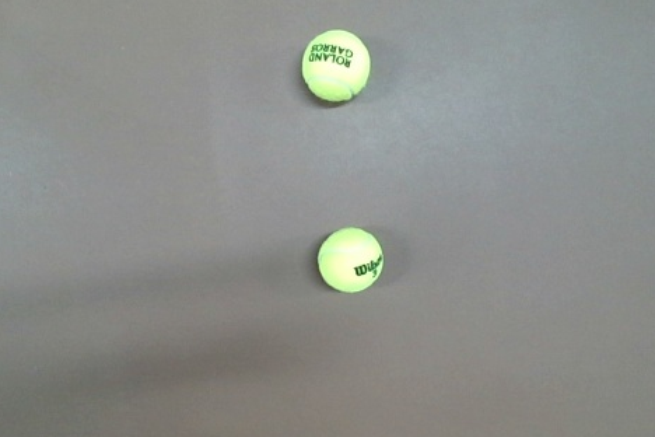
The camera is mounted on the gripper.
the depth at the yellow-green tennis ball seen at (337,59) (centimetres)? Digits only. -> 51
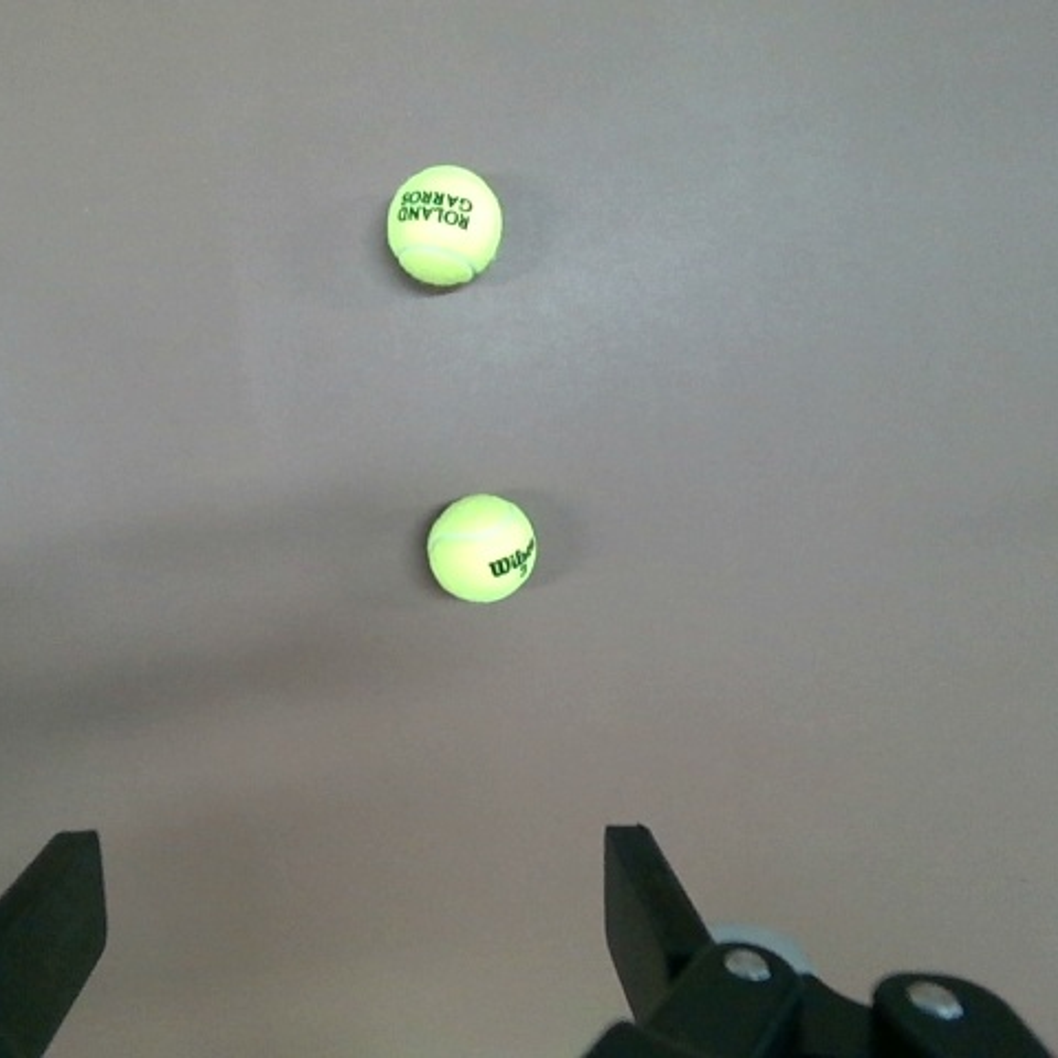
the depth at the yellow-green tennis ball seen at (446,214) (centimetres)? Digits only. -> 48
